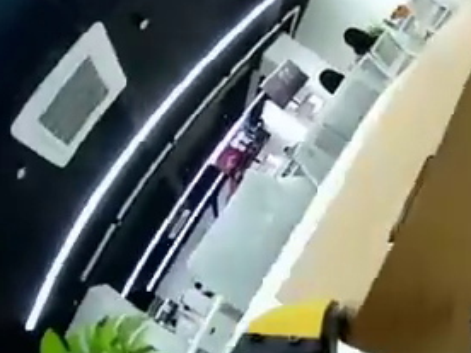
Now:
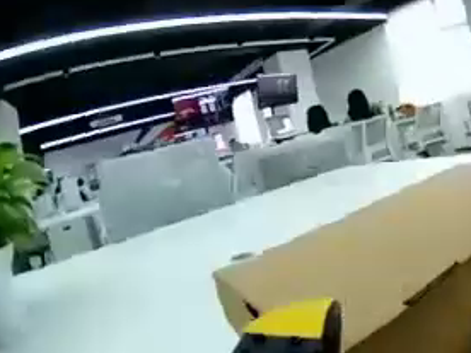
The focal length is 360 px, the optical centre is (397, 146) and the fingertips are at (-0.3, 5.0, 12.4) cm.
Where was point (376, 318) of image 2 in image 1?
[376, 271]
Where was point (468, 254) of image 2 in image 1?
[439, 140]
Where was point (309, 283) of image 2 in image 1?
[334, 262]
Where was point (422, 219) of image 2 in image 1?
[410, 123]
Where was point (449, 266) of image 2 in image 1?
[422, 167]
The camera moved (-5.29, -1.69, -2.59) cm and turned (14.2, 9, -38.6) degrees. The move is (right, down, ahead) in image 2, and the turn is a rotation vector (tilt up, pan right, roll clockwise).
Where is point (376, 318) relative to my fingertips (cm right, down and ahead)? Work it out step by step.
Same point in image 1: (376, 271)
Lens distortion: large, but it mostly cancels out here
With the camera's turn undone = (376, 271) rotated by (-14.2, -9, 38.6) degrees = (198, 314)
Parallax in x = 198 - 376 = -178 px
Pixels from centre = 198 - 397 = -199 px
Depth = (focal length × move right - pixels from centre × move ahead) / parallax = (360 × (-5.29) - (-199) × (-2.59)) / (-178) = (-1904.4 - 515.41) / (-178) = -2419.81 / (-178) = 13.6 cm
Right of the camera ≈ -0.9 cm
Down from the camera ≈ 7.1 cm
From the fingertips = (right, down, depth) - fingertips = (-0.9, 7.1, 13.6) - (-0.3, 5.0, 12.4) = (-0.6, 2.1, 1.2) cm
Between the fingers? no
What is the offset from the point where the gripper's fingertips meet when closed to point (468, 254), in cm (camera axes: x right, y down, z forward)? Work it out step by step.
Same point in image 1: (439, 140)
Lens distortion: small
With the camera's turn undone = (439, 140) rotated by (-14.2, -9, 38.6) degrees = (351, 234)
Parallax in x = 351 - 468 = -117 px
Pixels from centre = 351 - 397 = -46 px
Depth = (focal length × move right - pixels from centre × move ahead) / parallax = (360 × (-5.29) - (-46) × (-2.59)) / (-117) = (-1904.4 - 119.14) / (-117) = -2023.54 / (-117) = 17.3 cm
Right of the camera ≈ 3.6 cm
Down from the camera ≈ 5.5 cm
From the fingertips = (right, down, depth) - fingertips = (3.6, 5.5, 17.3) - (-0.3, 5.0, 12.4) = (3.9, 0.5, 4.9) cm
Between the fingers? no
